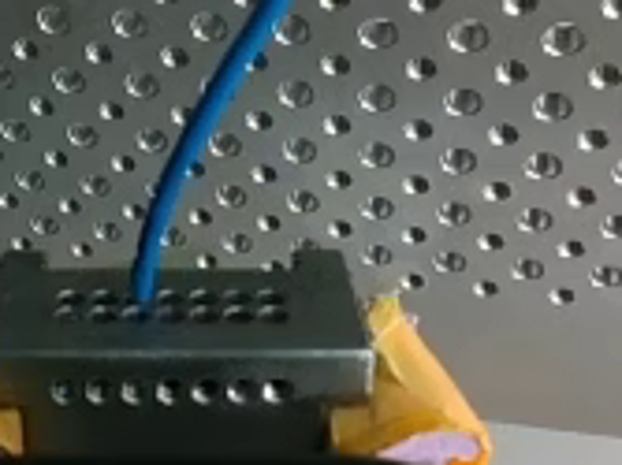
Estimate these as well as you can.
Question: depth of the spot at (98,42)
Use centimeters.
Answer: 27.8 cm

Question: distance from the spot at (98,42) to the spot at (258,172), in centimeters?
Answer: 6.0 cm

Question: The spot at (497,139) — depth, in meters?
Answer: 0.287 m

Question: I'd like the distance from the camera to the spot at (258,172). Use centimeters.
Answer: 31.0 cm

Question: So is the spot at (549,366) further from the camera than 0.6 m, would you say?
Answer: no

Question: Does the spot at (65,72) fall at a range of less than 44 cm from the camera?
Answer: yes

